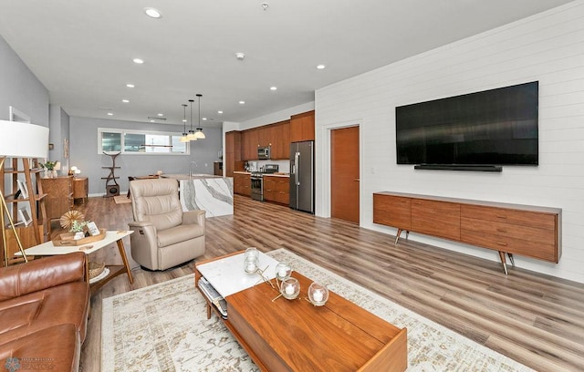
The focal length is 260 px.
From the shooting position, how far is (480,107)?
335cm

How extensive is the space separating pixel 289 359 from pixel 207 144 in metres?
11.5

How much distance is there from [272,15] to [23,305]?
3.26 meters

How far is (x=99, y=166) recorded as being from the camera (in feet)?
30.9

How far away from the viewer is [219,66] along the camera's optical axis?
4.37 m

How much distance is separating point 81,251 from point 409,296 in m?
2.92

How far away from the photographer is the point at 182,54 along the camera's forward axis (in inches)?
153

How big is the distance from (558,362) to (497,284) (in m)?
1.14

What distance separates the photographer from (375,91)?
182 inches

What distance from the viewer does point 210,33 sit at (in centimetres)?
328

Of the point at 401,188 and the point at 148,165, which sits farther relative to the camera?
the point at 148,165

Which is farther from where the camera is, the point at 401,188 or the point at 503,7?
the point at 401,188

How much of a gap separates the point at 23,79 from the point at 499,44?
6933mm

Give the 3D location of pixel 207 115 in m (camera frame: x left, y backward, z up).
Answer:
(2.85, -8.79, 2.39)

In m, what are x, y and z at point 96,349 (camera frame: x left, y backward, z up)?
(1.34, -1.78, -1.12)

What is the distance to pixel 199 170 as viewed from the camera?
1152 centimetres

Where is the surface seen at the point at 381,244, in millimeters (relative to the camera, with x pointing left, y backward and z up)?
(-1368, -3963, -896)

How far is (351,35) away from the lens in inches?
133

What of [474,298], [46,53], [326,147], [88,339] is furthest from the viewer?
[326,147]

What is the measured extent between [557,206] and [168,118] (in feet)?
33.7

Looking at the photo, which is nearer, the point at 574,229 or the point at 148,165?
the point at 574,229

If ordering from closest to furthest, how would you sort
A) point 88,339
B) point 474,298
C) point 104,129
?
point 88,339 → point 474,298 → point 104,129

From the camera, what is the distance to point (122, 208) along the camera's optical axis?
276 inches
